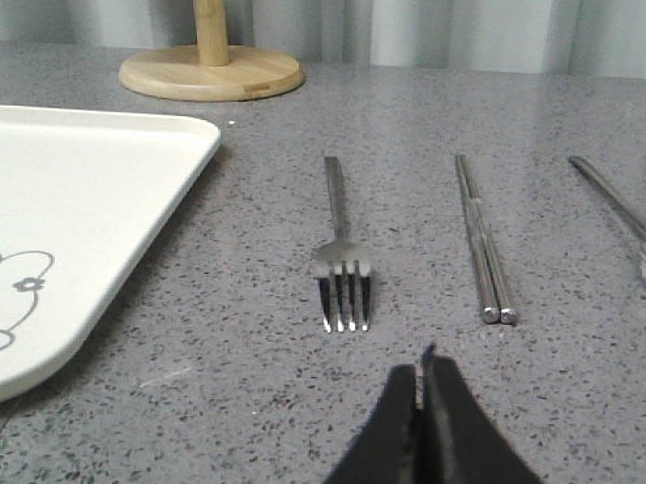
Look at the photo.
> Which of the fork handle at (333, 167) or the silver fork at (342, 258) would a wiper moving upward from the image's bottom border reach sooner?
The silver fork
> If an object at the centre and the tray at (93, 183) were listed from right to left, would the tray at (93, 183) be listed before or after the centre object?
After
> Which side edge, right or left, would the tray at (93, 183) leave the frame through if it took the shortest horizontal path out?
Left
